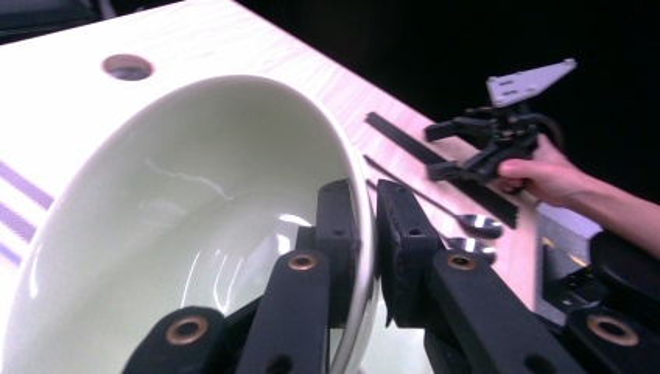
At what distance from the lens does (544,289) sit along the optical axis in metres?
1.342

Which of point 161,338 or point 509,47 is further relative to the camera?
point 509,47

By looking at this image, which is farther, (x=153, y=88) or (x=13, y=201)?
(x=153, y=88)

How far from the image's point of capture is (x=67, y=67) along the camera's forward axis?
348 millimetres

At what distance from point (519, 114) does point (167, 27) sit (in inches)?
17.96

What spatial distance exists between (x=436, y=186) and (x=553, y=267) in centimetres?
134.2

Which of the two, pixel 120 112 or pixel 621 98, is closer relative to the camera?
pixel 120 112

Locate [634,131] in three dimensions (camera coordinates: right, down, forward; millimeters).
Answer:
(609, -111, 671)

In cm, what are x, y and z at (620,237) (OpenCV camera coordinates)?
(36.2, 6.3, 41.8)

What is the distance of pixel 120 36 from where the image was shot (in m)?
0.408

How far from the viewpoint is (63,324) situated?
0.323 feet

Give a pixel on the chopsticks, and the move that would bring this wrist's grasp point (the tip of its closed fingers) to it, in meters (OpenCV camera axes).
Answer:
[405,141], offset (0.094, -0.071, 0.354)

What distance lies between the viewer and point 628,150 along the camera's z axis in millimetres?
694

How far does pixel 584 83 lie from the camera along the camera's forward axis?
0.666m

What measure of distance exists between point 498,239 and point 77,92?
48.8 cm

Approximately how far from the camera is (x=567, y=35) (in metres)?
0.642

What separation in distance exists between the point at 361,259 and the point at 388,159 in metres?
0.359

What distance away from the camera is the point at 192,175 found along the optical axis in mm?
160
